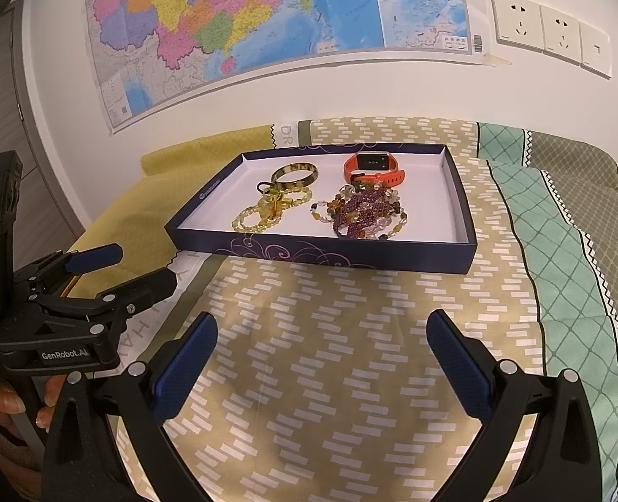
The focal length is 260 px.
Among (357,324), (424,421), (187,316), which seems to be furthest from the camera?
(187,316)

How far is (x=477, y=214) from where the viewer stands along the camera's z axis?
219 millimetres

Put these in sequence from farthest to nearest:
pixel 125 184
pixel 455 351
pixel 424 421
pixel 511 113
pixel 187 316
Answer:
1. pixel 125 184
2. pixel 511 113
3. pixel 187 316
4. pixel 424 421
5. pixel 455 351

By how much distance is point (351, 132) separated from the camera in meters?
0.378

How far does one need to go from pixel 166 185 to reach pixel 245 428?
1.534ft

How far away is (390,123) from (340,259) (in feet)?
0.880

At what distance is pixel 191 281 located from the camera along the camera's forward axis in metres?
0.232

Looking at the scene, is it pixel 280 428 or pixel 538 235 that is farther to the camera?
pixel 538 235

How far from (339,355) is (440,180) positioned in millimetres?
231

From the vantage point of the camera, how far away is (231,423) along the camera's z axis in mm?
130

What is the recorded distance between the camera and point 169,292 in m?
0.143

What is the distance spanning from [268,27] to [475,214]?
41.5 centimetres

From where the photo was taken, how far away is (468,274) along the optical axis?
0.173 meters

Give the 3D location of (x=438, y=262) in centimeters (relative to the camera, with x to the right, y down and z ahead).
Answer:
(9.5, 0.9, 17.4)

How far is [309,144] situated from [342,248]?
282 mm

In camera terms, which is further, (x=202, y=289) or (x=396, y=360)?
(x=202, y=289)

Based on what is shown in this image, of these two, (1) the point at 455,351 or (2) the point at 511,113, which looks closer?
(1) the point at 455,351

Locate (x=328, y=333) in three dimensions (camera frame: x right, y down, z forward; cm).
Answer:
(1.2, 5.5, 16.8)

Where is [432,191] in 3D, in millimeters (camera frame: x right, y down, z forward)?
(135, -65, 258)

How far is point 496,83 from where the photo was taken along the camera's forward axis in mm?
252

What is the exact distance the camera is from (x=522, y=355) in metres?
0.114

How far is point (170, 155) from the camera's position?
528mm

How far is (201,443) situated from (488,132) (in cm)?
48.5
